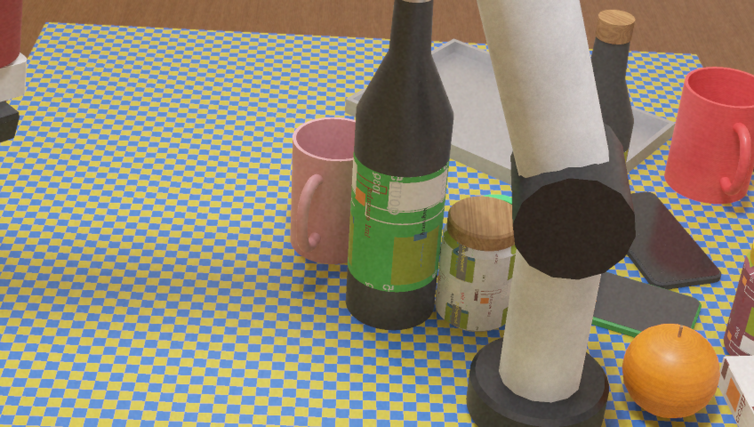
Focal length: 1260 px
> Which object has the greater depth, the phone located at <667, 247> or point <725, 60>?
I think point <725, 60>.
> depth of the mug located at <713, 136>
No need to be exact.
1197 mm from the camera.
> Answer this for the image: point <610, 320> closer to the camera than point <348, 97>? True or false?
True.
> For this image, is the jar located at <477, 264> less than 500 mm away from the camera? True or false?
False.
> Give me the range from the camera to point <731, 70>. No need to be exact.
I'd say 1242 mm.
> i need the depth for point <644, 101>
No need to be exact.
The depth is 1405 mm.
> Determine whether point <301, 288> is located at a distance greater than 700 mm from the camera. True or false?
True.
